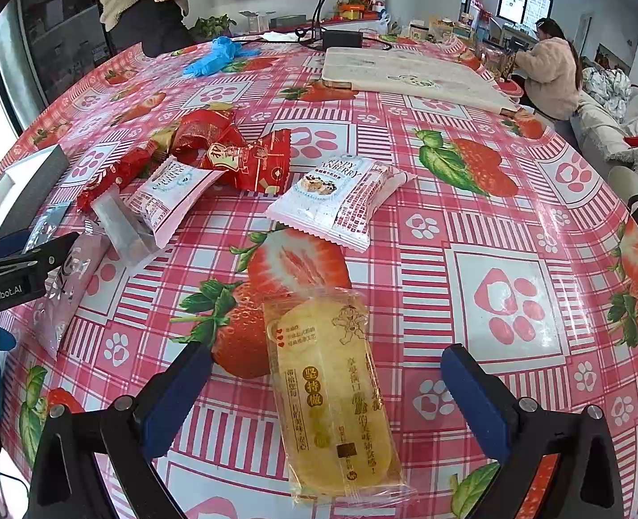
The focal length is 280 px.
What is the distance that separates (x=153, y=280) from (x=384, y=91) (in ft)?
0.930

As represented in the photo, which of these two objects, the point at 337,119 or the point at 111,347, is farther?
the point at 337,119

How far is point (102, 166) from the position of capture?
0.671 ft

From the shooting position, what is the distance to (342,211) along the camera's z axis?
0.429 feet

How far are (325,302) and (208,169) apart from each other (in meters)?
0.113

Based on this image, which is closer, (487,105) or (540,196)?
(540,196)

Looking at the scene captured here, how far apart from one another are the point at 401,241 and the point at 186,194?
125mm

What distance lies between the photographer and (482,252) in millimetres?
139

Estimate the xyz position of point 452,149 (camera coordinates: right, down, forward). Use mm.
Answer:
(108, -90, 193)

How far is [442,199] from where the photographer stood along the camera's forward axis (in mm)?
162

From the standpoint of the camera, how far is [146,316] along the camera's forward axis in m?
0.121

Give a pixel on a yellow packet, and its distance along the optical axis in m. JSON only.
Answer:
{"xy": [331, 399], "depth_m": 0.088}

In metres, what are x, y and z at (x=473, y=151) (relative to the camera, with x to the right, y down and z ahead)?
(0.131, -0.093, 0.195)

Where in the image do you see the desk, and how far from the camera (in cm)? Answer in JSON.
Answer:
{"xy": [500, 237], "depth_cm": 14.5}

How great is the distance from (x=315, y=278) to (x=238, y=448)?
8.5 cm

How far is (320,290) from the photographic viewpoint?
0.424ft

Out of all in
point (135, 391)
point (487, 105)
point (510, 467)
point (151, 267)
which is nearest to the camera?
point (510, 467)

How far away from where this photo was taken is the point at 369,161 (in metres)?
0.150

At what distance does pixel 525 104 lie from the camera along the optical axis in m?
1.229
